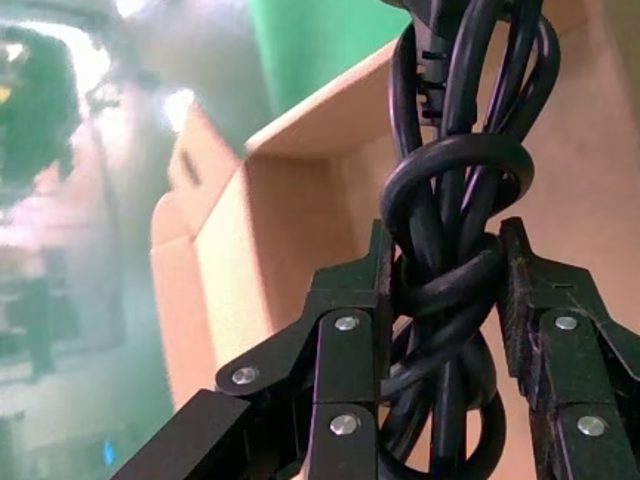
Query: I need to know which of point 211,264 and point 221,163 is farther from the camera.
Result: Of point 211,264 and point 221,163, the camera is farther from point 211,264.
Query: Okay, point 294,80 versus point 274,196: which one's closer to the camera?
Result: Of the two, point 294,80 and point 274,196, the one nearest the camera is point 274,196.
Query: From the camera, how far is point 388,319? Round it.
Result: The photo places point 388,319 at a depth of 13 cm.
